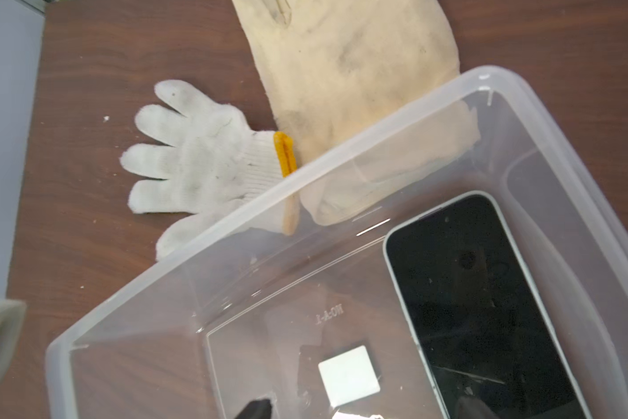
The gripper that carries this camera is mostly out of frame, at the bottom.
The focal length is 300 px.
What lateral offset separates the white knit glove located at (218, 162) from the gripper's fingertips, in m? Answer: Left 0.109 m
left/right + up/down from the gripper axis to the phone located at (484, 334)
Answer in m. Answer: Right 0.083 m, then down 0.034 m
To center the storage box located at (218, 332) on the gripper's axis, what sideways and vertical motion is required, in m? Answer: Left 0.104 m, then down 0.083 m
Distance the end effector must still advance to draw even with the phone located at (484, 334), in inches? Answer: ~2.9 in
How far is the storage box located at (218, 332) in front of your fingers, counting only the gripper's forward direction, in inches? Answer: ~5.1 in
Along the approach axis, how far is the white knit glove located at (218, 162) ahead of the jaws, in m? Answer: ~0.198 m
